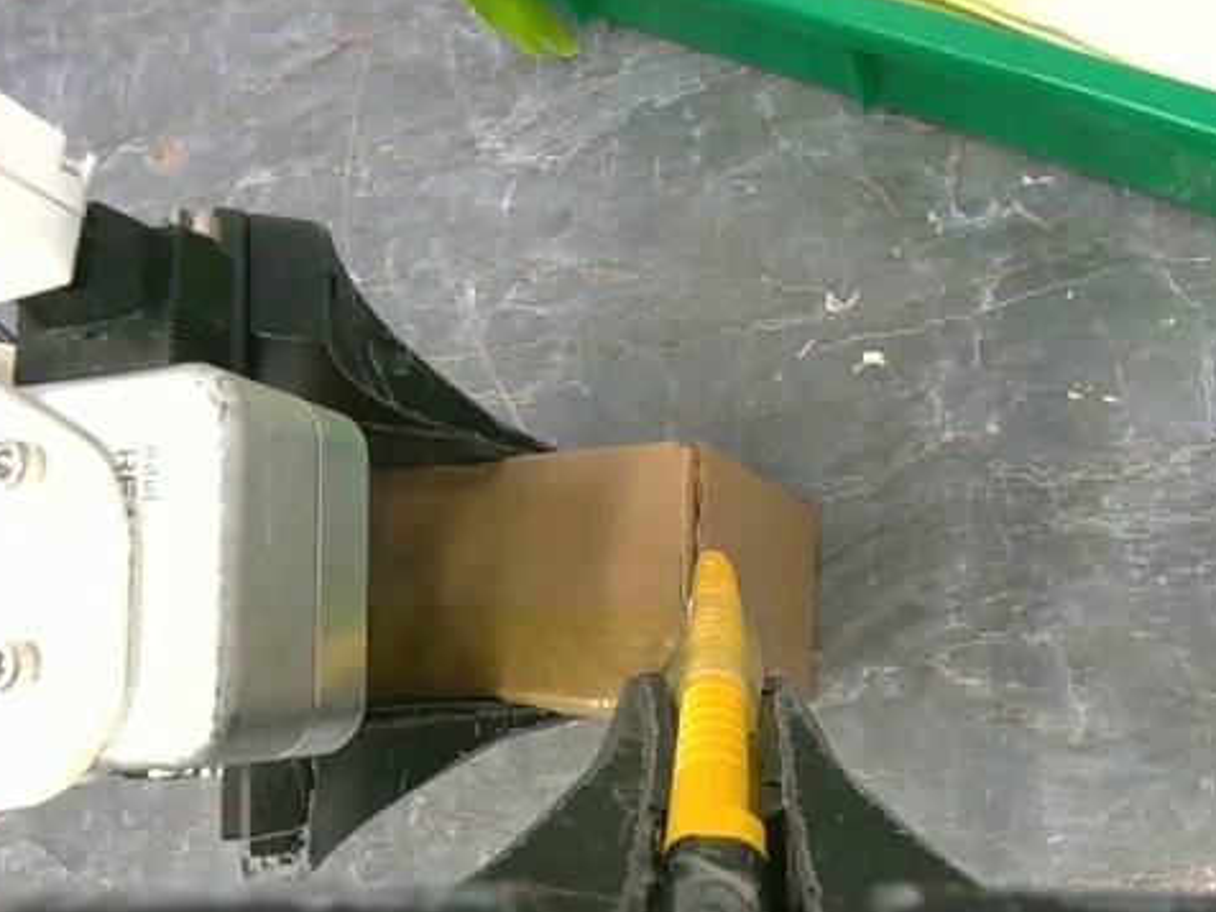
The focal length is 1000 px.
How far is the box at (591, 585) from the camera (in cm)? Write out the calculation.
True span ≈ 6.0 cm
Endpoints: (591, 450), (591, 714)
Apparent span = 714 - 450 = 264 px
Depth = focal length × true span / apparent span = 1000 × 6.0 / 264 = 22.7 cm
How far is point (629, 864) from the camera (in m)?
0.08
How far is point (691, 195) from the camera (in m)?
0.36
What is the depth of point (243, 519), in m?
0.10
